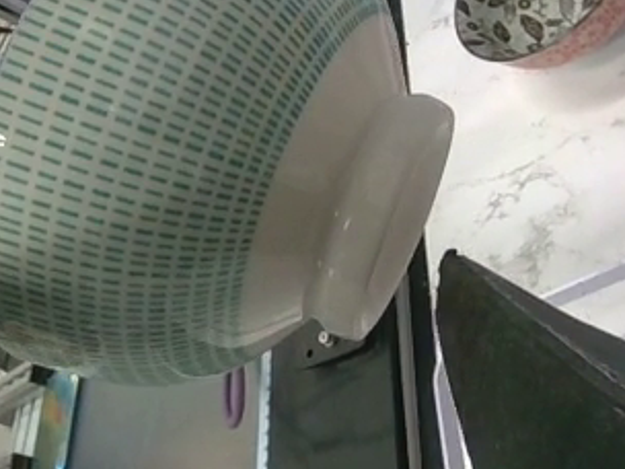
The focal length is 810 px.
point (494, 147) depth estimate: 519 millimetres
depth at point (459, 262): 144 millimetres
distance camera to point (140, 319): 133 millimetres
